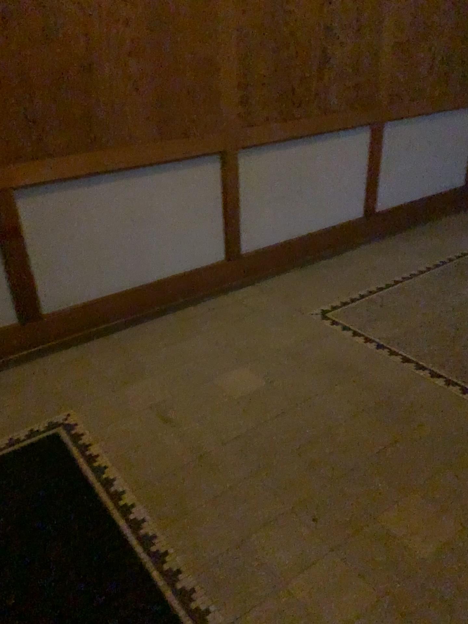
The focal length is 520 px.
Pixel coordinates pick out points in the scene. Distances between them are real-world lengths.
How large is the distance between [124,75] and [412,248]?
240cm

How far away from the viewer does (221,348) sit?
2.73 meters

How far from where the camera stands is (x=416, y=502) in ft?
5.93

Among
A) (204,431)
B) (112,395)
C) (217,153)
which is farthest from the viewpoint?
(217,153)

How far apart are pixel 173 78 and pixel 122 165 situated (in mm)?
505

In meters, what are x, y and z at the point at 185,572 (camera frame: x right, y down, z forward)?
(-0.15, 0.82, 1.59)

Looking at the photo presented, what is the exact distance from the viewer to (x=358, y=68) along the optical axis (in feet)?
10.8

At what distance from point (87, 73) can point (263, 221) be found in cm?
140

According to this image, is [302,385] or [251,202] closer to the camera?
[302,385]

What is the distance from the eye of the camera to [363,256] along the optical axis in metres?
3.78

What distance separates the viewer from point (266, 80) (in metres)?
2.93

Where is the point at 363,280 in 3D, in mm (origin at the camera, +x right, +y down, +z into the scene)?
(854, -163, 3416)

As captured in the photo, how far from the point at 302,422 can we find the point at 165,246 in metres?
1.33

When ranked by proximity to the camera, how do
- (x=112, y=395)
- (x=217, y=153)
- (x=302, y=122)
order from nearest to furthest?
(x=112, y=395) < (x=217, y=153) < (x=302, y=122)

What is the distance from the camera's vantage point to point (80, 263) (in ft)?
8.91

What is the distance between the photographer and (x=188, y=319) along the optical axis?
9.94 ft

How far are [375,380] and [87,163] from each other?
1723 mm

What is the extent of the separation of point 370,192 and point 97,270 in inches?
84.4

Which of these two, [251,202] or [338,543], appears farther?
[251,202]

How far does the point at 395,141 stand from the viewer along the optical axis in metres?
3.80

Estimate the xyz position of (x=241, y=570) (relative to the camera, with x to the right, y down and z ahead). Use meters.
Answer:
(0.03, 0.81, 1.60)

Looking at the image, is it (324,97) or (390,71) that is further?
(390,71)

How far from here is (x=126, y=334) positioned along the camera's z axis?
114 inches
